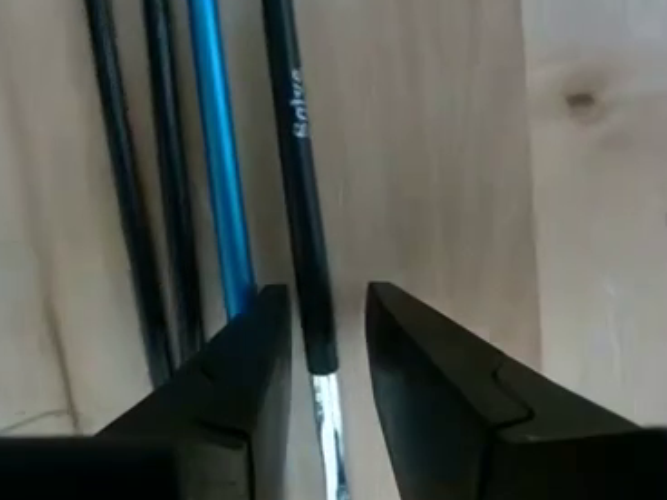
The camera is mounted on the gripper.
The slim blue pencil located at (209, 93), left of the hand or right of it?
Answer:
left
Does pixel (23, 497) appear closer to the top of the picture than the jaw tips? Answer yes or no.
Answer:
No.
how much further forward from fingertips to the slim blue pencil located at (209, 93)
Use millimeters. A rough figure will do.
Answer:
8
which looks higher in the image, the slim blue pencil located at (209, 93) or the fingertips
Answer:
The slim blue pencil located at (209, 93).
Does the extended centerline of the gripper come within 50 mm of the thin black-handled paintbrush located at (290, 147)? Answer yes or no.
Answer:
Yes.
